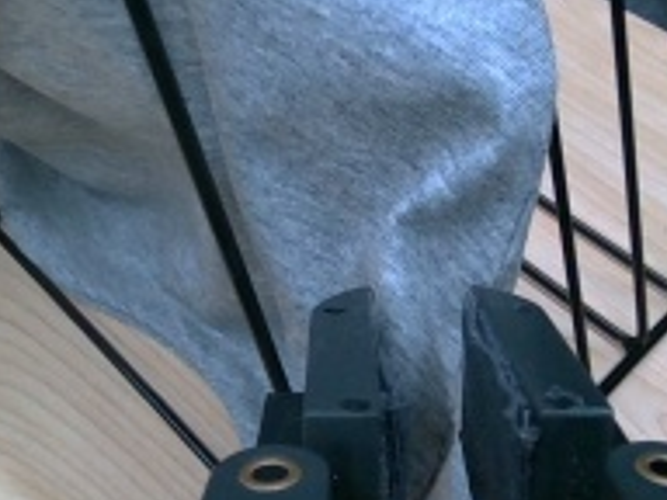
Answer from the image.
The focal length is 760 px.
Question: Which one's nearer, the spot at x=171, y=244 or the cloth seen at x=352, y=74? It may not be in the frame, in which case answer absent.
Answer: The cloth seen at x=352, y=74

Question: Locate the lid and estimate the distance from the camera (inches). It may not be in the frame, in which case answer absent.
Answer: absent

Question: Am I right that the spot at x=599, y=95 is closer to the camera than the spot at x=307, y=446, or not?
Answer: No

